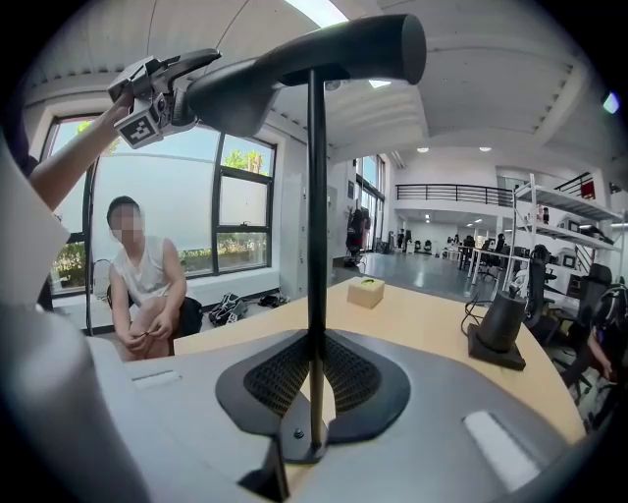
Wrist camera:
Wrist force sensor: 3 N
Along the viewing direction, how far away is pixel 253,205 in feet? 7.3 ft.
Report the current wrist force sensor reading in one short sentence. The wrist force sensor reads 3 N.
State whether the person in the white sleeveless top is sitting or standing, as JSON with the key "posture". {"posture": "sitting"}
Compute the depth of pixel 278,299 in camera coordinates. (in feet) 6.9 ft.
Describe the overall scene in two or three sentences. A fisheye view shows a bright indoor workspace with a light wood table, large windows and metal shelving. A person in a white sleeveless top sits near the windows on the left, and a hand reaches in to hold a device at the upper left. Office chairs and more people can be seen on the right and in the background.
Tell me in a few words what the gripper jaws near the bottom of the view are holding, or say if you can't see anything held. Nothing clearly visible.
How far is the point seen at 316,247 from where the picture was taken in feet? 0.3 ft.
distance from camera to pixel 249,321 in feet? 1.5 ft.
